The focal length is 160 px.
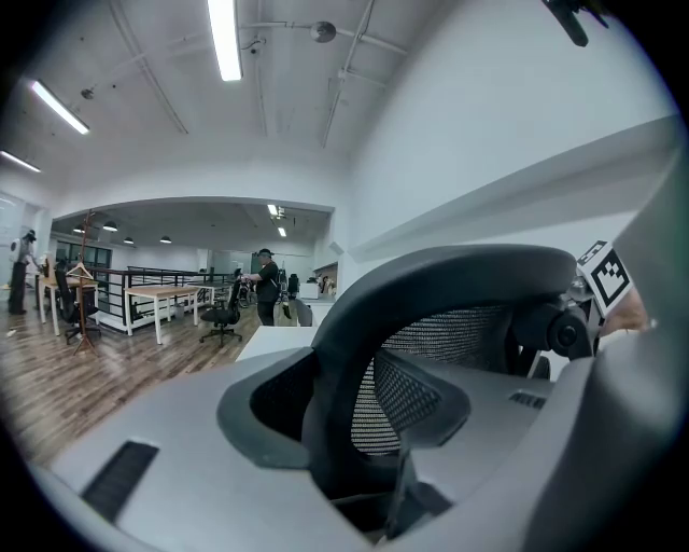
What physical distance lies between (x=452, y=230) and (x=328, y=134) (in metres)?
2.196

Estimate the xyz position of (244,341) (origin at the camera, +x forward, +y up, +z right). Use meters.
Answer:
(2.336, -1.142, -1.640)

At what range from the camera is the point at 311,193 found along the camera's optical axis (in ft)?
6.964

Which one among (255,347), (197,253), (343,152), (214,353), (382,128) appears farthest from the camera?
(197,253)

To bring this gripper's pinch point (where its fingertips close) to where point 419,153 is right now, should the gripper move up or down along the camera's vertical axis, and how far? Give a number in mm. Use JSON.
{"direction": "up", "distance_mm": 761}

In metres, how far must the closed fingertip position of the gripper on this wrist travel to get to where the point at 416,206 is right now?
0.939

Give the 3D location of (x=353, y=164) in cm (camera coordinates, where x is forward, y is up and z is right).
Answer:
(204.7, 152.7, 13.8)

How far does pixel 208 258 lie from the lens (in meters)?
4.029

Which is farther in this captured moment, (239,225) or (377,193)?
(239,225)

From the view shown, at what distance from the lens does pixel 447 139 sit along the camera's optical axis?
578 millimetres

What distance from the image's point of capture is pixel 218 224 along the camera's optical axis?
3.928 m

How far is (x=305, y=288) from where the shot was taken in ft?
8.464

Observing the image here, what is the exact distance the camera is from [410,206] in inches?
34.97

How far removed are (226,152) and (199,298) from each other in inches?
146.04

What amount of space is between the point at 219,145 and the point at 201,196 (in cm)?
91.5

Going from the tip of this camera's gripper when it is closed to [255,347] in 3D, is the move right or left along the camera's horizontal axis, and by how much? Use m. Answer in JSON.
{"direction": "left", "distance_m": 0.461}

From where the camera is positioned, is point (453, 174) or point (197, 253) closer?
point (453, 174)

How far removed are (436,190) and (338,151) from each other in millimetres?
2228

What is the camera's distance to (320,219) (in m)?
4.751

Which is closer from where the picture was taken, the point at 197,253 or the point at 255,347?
the point at 255,347

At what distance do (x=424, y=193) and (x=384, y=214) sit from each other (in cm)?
44.2

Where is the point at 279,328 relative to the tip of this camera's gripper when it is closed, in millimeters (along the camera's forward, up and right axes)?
(977, -347, -470)

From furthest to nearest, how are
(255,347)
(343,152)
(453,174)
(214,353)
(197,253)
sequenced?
(197,253) → (343,152) → (214,353) → (255,347) → (453,174)

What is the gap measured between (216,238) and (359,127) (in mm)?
4520

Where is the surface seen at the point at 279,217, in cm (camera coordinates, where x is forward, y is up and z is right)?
(433.1, 157.9, -184.0)

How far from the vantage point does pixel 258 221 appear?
432.4 cm

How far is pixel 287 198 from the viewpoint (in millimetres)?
2037
